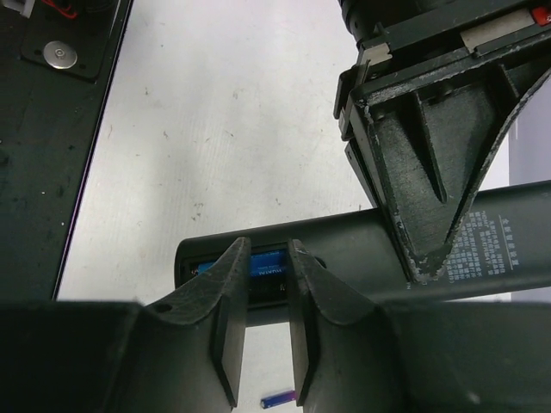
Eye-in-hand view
* **farthest of the remote control at (344, 249) and the spot at pixel (343, 47):** The spot at pixel (343, 47).
* **the blue battery at (269, 261) distance from viewpoint:** 15.0 centimeters.
* **estimated depth of the spot at pixel (386, 272):** 14.8 centimeters.
* **camera-to-spot at pixel (148, 72) distance:** 38.5 centimeters.
* **distance from camera to the spot at pixel (462, 333):** 3.2 centimeters.
* **farther target (the spot at pixel (531, 339), the spot at pixel (159, 216)):** The spot at pixel (159, 216).
